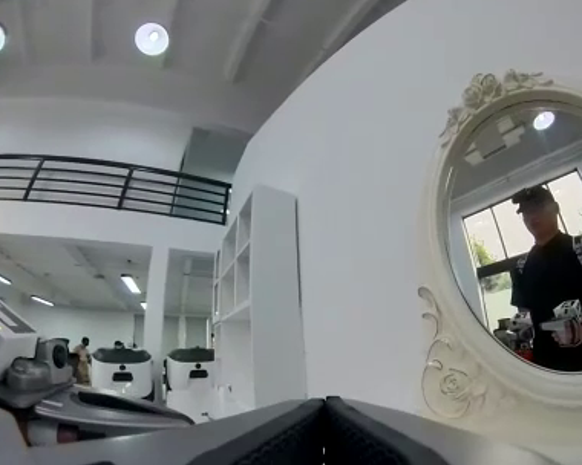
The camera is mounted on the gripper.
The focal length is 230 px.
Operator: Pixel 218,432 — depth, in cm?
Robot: 5.8
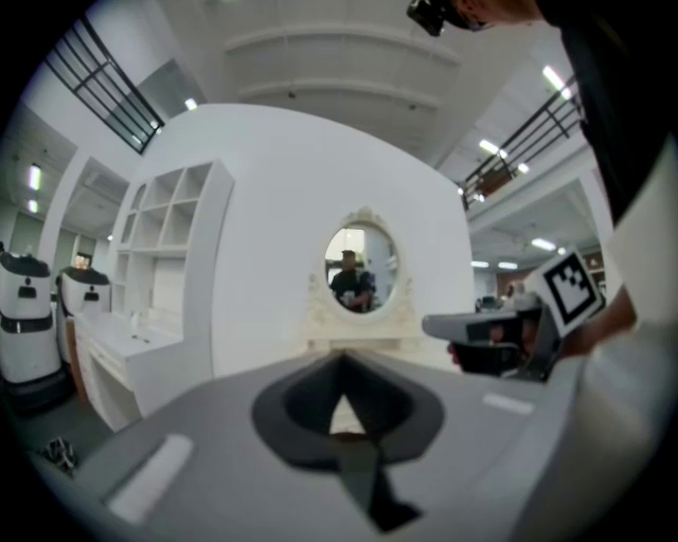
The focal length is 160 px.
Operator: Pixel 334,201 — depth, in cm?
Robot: 102.2
